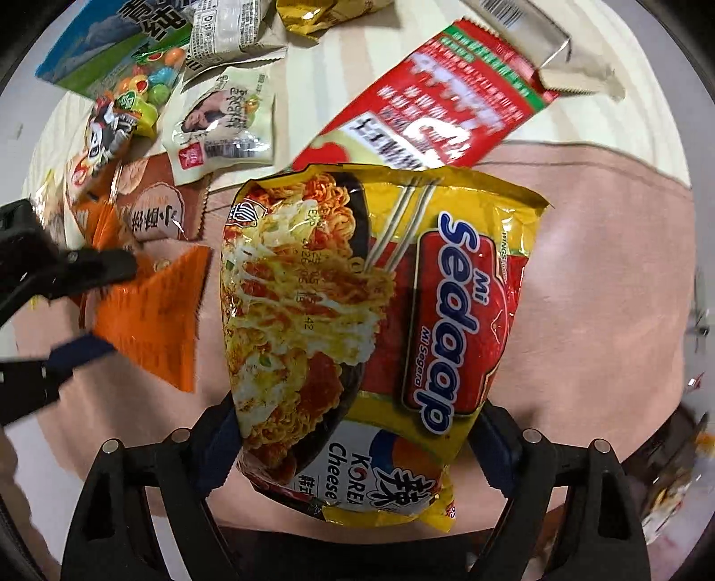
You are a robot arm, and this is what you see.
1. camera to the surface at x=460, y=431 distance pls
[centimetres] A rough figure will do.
7 centimetres.
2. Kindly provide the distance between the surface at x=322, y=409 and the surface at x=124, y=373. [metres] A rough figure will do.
Best guess: 0.19 metres.
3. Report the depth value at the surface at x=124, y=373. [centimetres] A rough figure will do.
16 centimetres, roughly.
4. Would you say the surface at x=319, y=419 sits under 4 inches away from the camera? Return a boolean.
True
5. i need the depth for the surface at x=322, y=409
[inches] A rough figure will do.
Estimated at 3 inches.
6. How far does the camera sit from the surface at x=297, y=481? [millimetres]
Maybe 82 millimetres.
